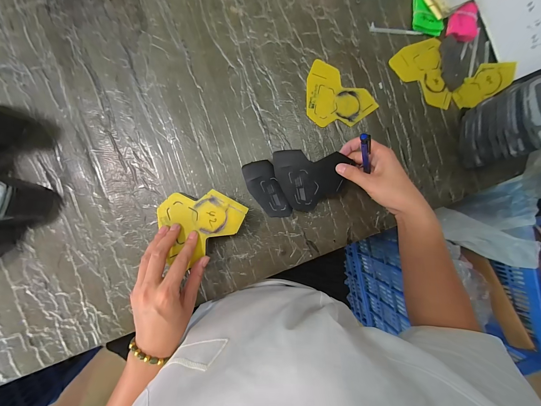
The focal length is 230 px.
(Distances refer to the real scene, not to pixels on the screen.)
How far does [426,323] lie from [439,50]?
1.531ft

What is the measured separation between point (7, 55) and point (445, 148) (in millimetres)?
721

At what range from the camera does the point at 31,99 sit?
1.107ft

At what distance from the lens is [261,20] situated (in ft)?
1.25

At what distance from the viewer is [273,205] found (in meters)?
0.39

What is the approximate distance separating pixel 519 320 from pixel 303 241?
0.84 metres

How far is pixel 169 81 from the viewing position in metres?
0.37

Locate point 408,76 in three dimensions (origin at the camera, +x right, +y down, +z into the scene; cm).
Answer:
(25.0, -23.0, 41.6)

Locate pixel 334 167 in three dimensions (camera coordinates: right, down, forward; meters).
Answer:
(0.099, -0.055, 0.355)

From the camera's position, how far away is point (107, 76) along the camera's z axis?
0.35 metres

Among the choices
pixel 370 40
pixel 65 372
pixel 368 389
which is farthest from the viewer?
pixel 65 372

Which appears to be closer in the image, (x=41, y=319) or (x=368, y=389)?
(x=368, y=389)

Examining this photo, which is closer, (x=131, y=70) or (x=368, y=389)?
(x=368, y=389)

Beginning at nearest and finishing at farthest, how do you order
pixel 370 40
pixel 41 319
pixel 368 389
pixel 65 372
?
1. pixel 368 389
2. pixel 41 319
3. pixel 370 40
4. pixel 65 372

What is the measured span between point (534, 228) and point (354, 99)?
0.71 meters

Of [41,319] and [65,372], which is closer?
[41,319]

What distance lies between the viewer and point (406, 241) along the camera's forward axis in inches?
12.96

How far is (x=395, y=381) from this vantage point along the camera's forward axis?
18.7cm

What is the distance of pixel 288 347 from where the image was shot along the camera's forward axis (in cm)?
21.6

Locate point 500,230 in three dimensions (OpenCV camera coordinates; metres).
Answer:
(0.675, 0.080, 0.675)

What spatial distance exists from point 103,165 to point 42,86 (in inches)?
5.63

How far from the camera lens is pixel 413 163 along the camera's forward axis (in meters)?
0.42

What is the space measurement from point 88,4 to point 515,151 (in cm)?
67.3
